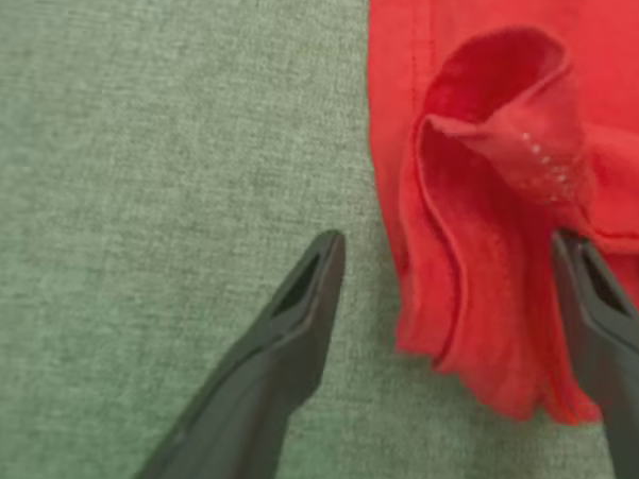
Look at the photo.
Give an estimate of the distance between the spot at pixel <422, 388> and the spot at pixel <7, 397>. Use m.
0.074 meters
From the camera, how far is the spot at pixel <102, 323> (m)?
0.108 meters
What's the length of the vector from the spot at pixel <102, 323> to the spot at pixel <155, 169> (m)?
0.032 meters
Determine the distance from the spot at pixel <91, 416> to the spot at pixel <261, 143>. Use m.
0.060 meters
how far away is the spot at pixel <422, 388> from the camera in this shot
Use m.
0.103 meters
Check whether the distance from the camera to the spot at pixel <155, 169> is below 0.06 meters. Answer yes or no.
no
